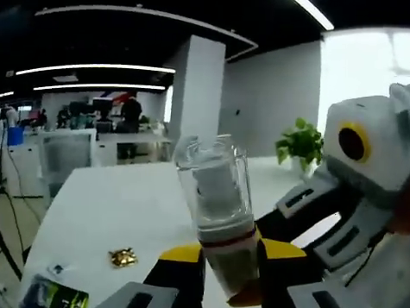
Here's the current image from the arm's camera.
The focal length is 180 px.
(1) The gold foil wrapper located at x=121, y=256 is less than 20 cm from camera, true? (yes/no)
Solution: no
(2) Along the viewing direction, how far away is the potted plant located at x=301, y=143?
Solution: ~102.7 cm
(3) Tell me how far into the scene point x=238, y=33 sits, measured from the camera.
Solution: ~277.8 cm
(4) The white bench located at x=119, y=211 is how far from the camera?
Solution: ~55.3 cm
